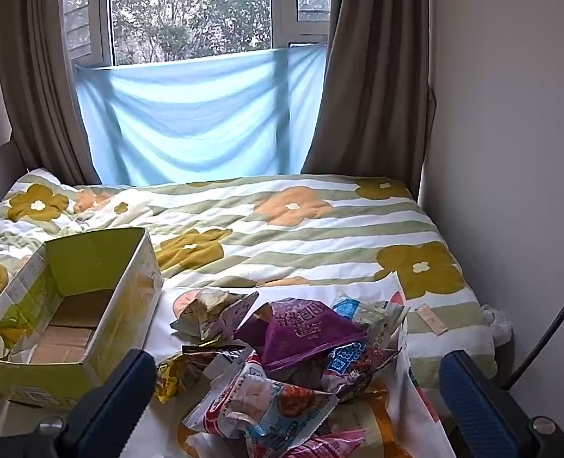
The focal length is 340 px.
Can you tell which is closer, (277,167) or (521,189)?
(521,189)

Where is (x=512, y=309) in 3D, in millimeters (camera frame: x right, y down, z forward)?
(680, 223, 801)

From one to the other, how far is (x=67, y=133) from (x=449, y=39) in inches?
72.00

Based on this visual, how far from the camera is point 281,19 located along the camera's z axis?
1.412 meters

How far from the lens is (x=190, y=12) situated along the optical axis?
1.402 m

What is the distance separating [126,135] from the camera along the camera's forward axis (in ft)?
5.216

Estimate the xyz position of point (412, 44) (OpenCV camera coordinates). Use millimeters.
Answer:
(554, -823, 1235)

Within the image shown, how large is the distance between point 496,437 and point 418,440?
1.059 ft

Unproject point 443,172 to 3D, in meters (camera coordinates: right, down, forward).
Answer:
(0.662, -0.247, 1.265)

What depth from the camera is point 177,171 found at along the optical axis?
5.511 feet

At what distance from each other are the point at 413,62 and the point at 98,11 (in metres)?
1.617

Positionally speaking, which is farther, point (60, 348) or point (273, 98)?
point (273, 98)

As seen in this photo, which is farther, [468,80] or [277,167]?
[277,167]

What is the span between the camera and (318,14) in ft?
4.583

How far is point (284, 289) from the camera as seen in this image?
1.907 feet

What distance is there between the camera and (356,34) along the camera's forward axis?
1255 mm

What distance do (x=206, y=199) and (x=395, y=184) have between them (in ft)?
2.604

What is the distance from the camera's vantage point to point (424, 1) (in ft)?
3.604

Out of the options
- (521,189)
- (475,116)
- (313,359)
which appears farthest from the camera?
(475,116)

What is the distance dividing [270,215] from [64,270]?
0.743m

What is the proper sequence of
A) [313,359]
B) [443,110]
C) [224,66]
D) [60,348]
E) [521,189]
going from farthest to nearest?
[224,66] > [443,110] > [521,189] > [60,348] > [313,359]

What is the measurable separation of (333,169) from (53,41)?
1.639m

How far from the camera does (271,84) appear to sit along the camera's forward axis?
60.33 inches
